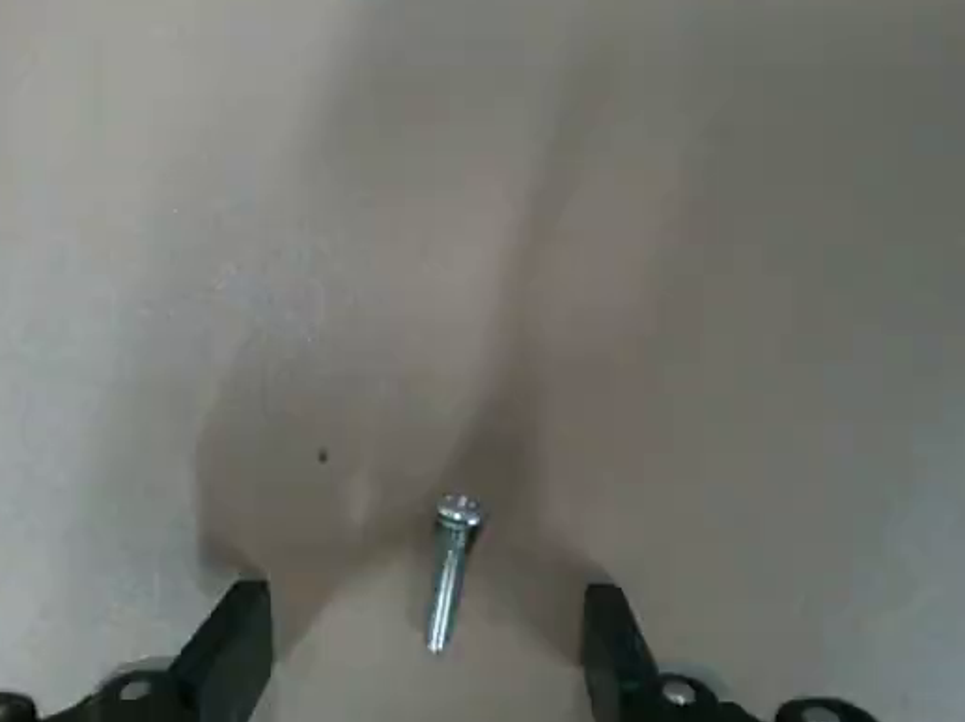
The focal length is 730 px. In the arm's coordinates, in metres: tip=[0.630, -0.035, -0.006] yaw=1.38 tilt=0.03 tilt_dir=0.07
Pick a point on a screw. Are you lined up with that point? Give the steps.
Screw: pixel (450, 573)
Spot straight below the gripper: (429, 608)
Gap right in the image ≈ 0.005 m
Gap up in the image ≈ 0.010 m
Image right, in the arm's axes = (cos(yaw), sin(yaw)) = (cos(1.38), sin(1.38)) = (0.190, 0.982)
Image up, in the arm's axes = (-sin(yaw), cos(yaw)) = (-0.982, 0.190)
Move = gap right × image right + gap up × image up = 0.005 × (0.190, 0.982) + 0.010 × (-0.982, 0.190) = (-0.009, 0.007) m
New position = tip + move = (0.630, -0.035) + (-0.009, 0.007) = (0.621, -0.028) m
Length of the move = √((-0.009)² + 0.007²) = 0.011 m
Lined up (within 0.02 m)? 0.011 < 0.02, so yes
